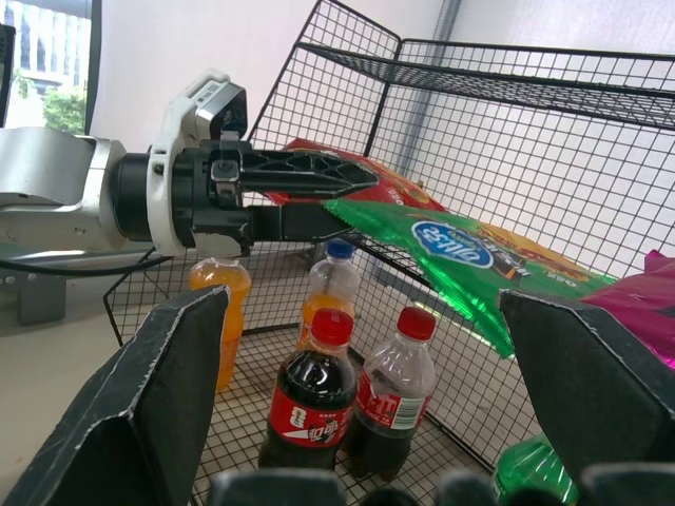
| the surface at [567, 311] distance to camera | 8 cm |
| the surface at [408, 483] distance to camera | 37 cm |
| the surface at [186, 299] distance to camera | 8 cm |
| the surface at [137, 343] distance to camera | 7 cm |
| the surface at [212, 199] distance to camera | 21 cm |
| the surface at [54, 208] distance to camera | 19 cm |
